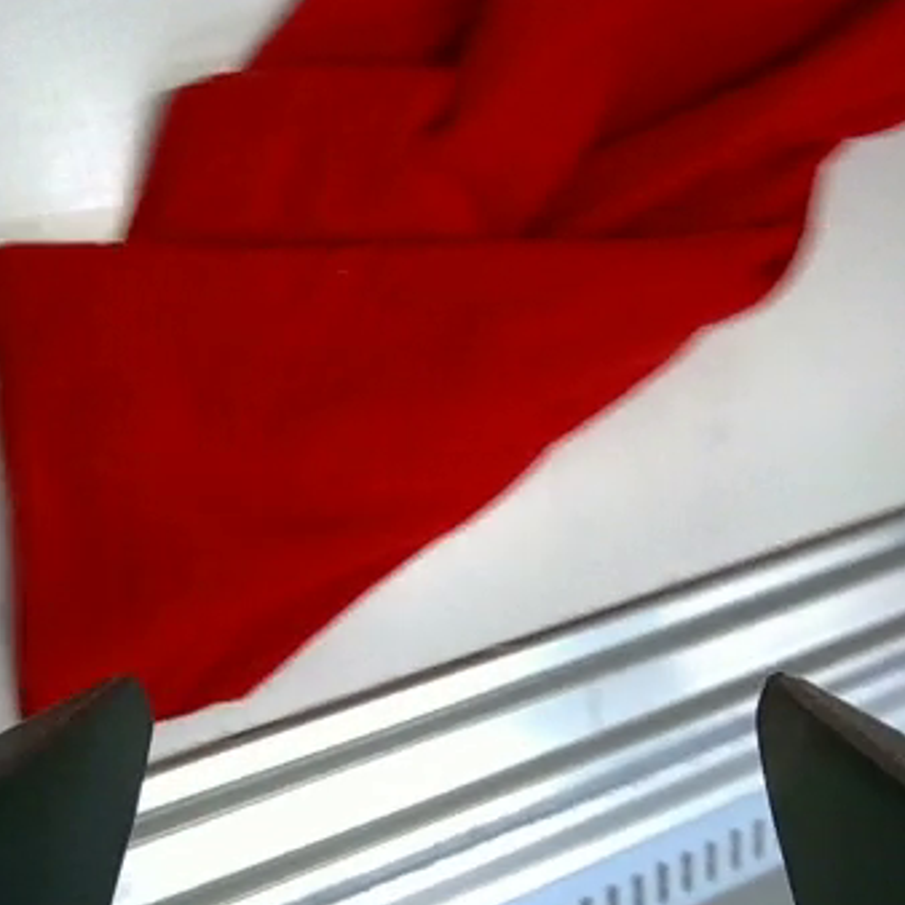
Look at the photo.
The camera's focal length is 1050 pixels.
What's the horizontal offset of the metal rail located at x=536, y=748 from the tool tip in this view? Right: 2.6 cm
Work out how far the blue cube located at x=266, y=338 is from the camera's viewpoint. No blue cube in view, so I can't say.
